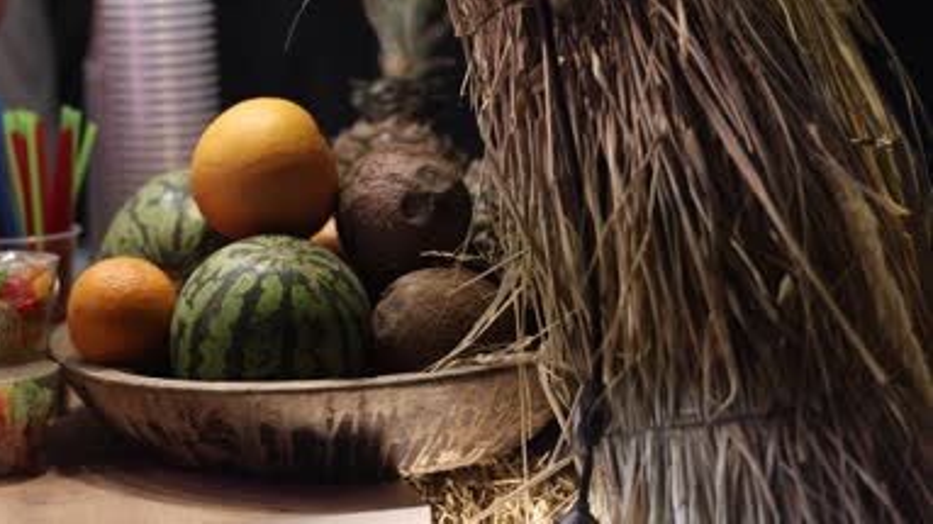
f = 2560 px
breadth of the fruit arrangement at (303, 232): 0.29 m
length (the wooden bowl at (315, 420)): 0.31 m
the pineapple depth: 2.53 m
